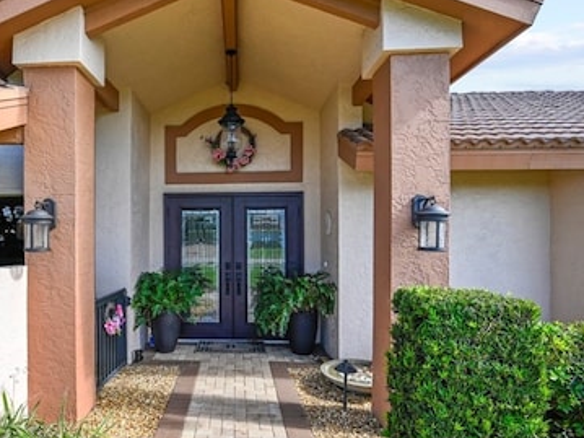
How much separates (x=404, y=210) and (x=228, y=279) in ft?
15.5

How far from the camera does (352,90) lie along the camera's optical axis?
757cm

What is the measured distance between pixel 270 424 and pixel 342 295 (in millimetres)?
2769

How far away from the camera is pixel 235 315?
9004mm

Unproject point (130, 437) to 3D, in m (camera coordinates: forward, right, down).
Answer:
(4.48, -1.58, 2.14)

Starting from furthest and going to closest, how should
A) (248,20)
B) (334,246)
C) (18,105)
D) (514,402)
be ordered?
(334,246) → (248,20) → (18,105) → (514,402)

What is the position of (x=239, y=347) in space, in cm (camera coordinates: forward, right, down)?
(854, -96, 230)

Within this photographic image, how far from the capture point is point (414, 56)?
519cm

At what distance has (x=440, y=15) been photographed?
516 cm

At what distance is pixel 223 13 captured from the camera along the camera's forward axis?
588 centimetres

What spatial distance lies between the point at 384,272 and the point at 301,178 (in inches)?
165

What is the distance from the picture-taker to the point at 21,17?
4495 millimetres

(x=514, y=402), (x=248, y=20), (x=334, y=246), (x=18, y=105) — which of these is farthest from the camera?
(x=334, y=246)

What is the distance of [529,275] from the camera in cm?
791

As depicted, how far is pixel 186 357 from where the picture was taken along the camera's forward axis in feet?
25.4

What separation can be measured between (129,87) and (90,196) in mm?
2854

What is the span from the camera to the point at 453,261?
772 centimetres

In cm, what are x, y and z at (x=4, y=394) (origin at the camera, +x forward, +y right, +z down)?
(372, -245, 151)

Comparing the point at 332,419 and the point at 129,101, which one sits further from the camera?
the point at 129,101

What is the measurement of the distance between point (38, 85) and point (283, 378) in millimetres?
4905

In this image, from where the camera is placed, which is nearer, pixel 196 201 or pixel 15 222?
pixel 15 222

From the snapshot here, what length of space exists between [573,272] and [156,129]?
22.9 ft
